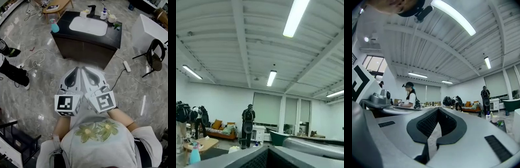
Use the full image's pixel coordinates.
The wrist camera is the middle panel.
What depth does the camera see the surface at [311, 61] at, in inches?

91.7 in

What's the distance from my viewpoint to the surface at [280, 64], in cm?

280.3 cm

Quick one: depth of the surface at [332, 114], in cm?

411.3 cm

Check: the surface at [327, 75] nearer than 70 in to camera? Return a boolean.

false

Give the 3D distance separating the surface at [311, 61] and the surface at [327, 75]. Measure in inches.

41.5 in

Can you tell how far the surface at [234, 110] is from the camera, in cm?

430.4 cm

